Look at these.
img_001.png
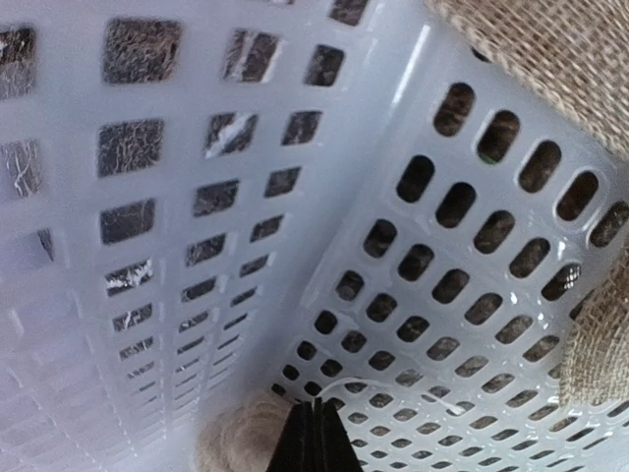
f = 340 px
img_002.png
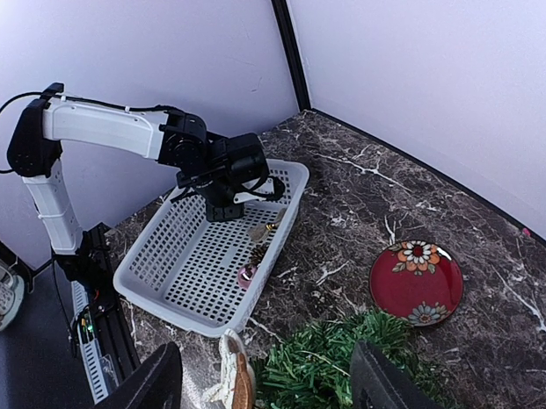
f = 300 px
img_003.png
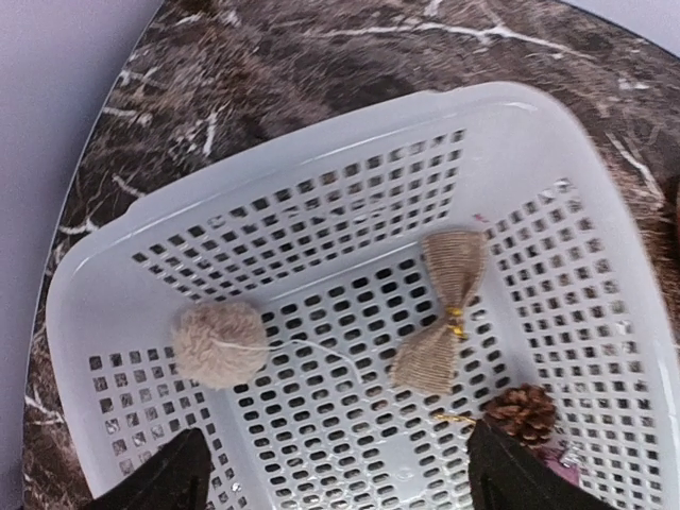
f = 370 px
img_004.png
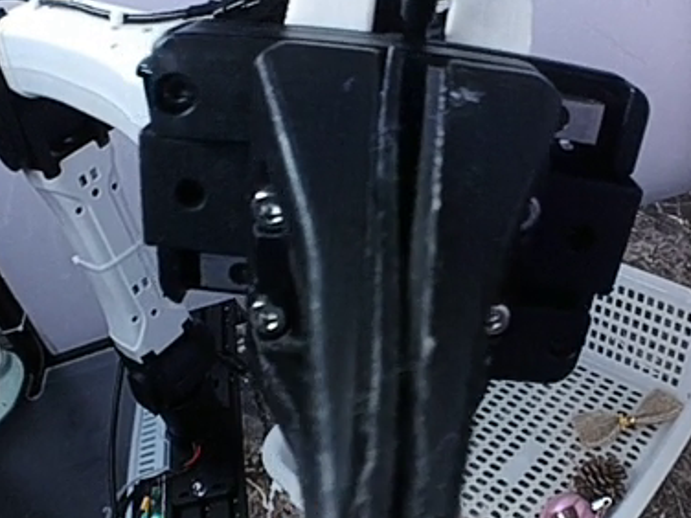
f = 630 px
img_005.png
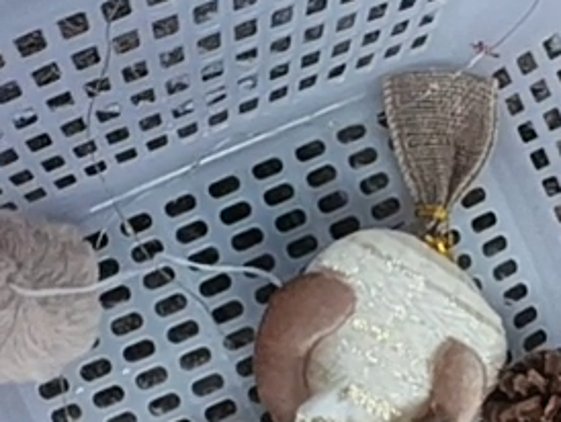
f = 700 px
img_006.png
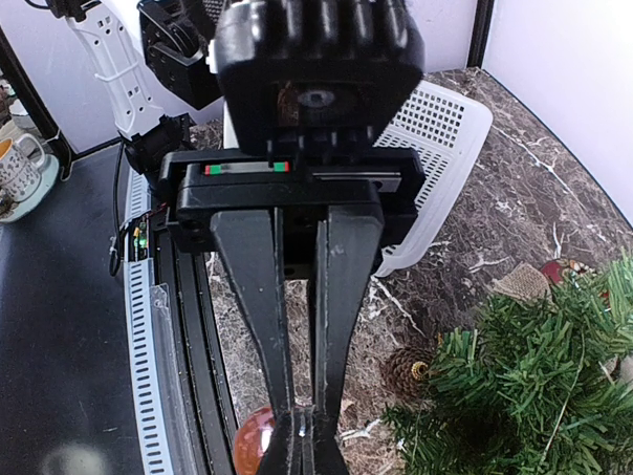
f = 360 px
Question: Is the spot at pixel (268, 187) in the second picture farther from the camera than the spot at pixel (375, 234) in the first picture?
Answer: Yes

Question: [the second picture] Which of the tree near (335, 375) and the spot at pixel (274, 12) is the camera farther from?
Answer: The spot at pixel (274, 12)

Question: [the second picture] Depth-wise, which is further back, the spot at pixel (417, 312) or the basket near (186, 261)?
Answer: The basket near (186, 261)

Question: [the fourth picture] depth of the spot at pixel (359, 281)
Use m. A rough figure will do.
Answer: Approx. 0.07 m

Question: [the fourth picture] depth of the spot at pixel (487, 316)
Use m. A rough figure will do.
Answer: Approx. 0.07 m

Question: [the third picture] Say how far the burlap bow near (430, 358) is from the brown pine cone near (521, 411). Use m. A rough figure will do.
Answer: Approx. 0.06 m

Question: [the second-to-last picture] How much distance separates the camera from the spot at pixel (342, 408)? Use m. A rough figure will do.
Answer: Approx. 0.20 m

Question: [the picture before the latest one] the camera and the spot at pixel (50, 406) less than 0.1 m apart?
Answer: No

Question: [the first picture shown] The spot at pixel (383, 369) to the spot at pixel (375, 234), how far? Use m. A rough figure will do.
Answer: Approx. 0.04 m

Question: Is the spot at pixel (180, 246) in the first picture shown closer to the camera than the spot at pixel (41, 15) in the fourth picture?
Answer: Yes

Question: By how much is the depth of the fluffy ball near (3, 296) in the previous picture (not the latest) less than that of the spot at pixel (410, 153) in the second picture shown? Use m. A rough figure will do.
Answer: 0.49 m

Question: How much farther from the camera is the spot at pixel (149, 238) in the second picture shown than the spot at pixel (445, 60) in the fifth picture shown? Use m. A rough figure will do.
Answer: 0.29 m

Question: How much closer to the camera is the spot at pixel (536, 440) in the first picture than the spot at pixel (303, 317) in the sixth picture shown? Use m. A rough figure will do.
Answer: 0.36 m

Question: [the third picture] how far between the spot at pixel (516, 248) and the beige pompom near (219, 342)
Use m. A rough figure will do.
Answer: Approx. 0.17 m

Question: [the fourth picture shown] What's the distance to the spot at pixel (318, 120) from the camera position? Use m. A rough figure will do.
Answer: Approx. 0.09 m

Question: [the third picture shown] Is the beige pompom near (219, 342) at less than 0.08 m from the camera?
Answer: No

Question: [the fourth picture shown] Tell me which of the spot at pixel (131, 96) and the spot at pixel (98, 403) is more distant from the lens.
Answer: The spot at pixel (98, 403)

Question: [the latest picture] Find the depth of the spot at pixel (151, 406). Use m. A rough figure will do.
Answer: Approx. 0.37 m

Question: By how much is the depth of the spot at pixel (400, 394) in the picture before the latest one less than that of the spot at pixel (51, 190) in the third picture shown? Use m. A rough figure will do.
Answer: 0.07 m

